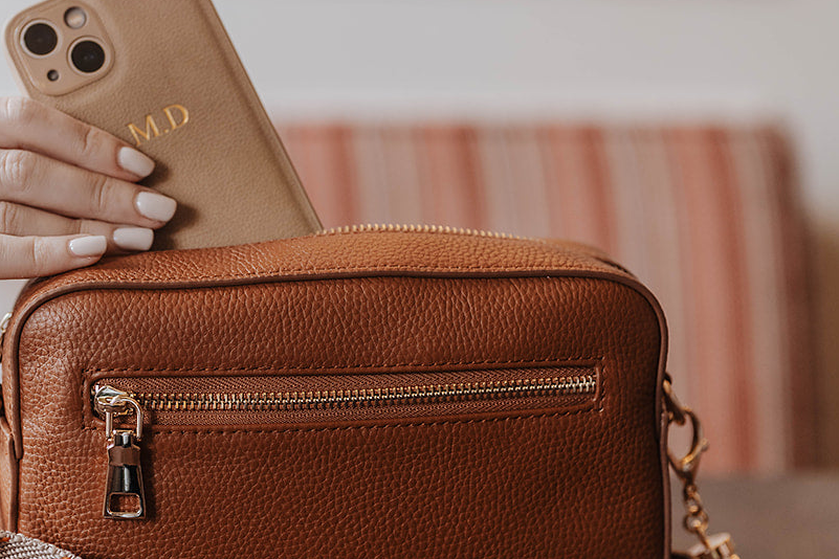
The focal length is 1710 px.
Query: Work out whether the smartphone or the striped upholstered bench is the more distant one.
Result: The striped upholstered bench
